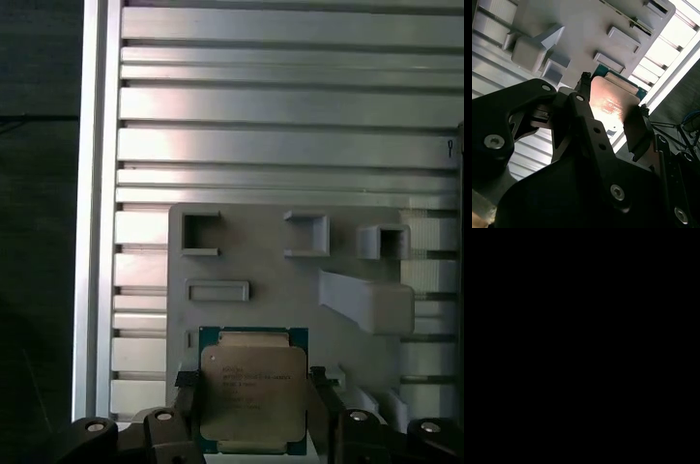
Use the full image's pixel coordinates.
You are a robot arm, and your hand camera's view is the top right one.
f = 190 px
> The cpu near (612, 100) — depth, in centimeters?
14.3
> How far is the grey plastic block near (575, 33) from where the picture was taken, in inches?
12.4
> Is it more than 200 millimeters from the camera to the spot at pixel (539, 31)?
Yes
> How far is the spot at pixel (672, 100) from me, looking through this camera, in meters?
1.309
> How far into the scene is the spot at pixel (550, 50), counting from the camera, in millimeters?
334
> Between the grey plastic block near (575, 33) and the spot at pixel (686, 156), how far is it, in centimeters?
27.3
